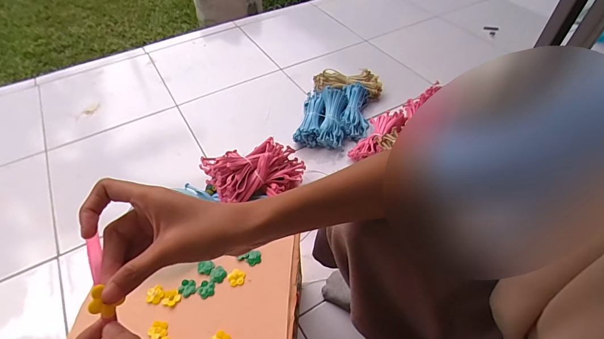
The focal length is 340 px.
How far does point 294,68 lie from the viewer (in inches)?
48.03

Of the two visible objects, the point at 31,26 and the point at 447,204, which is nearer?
the point at 447,204

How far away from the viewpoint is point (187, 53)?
1.317 m

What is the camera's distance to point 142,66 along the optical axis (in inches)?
49.32

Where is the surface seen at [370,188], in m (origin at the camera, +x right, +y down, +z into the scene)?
(0.063, 0.017, 0.308)

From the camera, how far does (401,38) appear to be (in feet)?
4.324

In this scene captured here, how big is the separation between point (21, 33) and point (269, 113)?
5.641ft

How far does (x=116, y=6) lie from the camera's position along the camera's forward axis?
2001mm

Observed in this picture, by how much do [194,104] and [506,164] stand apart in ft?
3.130

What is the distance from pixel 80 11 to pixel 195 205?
224.0 cm

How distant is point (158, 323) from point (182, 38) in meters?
1.226

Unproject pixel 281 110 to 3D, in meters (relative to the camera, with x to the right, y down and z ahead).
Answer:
(-0.067, -0.198, 1.127)

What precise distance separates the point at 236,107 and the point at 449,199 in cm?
89.3

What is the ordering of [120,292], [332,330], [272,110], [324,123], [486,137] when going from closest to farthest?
[120,292], [486,137], [332,330], [324,123], [272,110]

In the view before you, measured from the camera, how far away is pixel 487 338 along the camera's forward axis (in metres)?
0.373

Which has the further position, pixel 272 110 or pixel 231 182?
pixel 272 110

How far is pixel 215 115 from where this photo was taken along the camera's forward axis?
109.6 centimetres

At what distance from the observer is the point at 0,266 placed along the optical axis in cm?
78.3

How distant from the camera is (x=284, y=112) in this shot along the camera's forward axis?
3.729 feet

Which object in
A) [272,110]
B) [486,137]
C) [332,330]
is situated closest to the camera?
[486,137]

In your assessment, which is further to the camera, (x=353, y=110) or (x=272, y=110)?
(x=272, y=110)

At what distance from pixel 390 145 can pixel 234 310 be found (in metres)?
0.586

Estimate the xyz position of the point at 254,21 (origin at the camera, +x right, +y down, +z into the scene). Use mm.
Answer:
(-201, -629, 1433)
